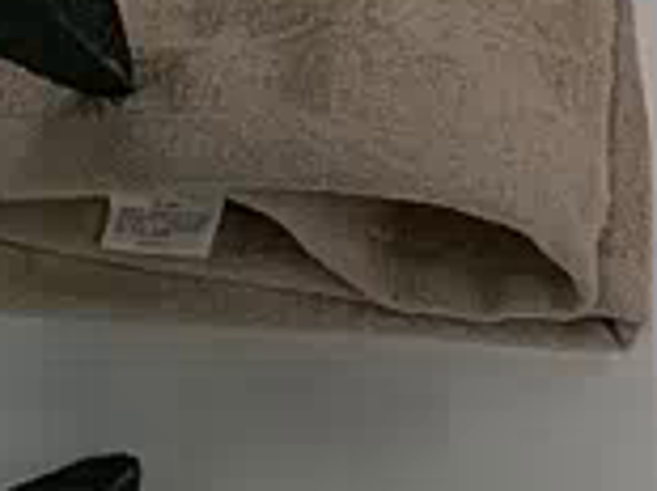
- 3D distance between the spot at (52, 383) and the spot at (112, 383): 1.2cm.
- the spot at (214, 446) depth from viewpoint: 19.8cm.
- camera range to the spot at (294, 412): 20.3cm.
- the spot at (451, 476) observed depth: 19.9cm.
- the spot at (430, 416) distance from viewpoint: 20.5cm.
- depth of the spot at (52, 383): 20.2cm.
